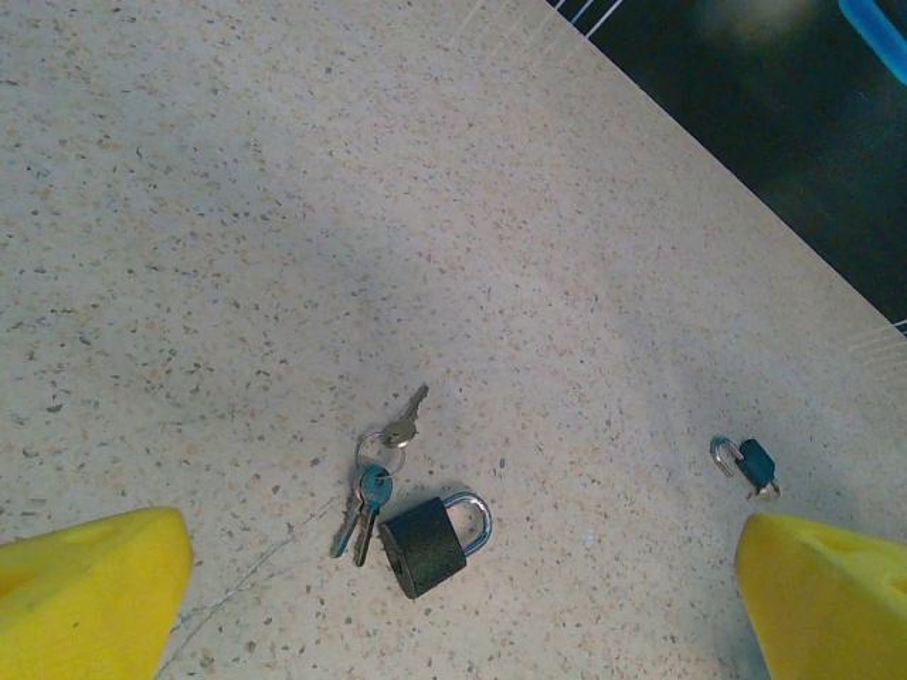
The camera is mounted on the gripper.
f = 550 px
The distance from the fingertips to the small teal padlock near (751, 463) is 0.35m.
The gripper is lined up with the dark padlock near (421, 547) once it moves 0.02m left and 0.10m down.
Along the gripper's pointing direction, the dark padlock near (421, 547) lies ahead of the fingertips by 0.09m.
